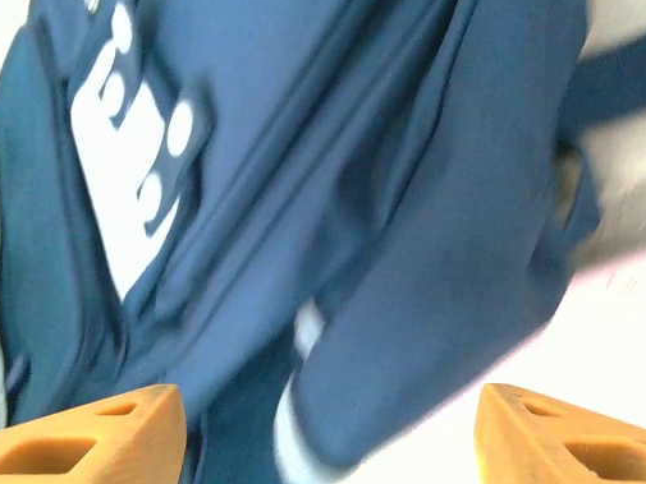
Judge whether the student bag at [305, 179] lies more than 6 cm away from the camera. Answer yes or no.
yes
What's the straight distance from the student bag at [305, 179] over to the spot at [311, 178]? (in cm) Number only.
0.2
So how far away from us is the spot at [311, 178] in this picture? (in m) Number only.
0.146
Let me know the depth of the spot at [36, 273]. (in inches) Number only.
9.9
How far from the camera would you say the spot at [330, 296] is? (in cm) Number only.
15.4
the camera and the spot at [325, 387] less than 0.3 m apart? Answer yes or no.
yes
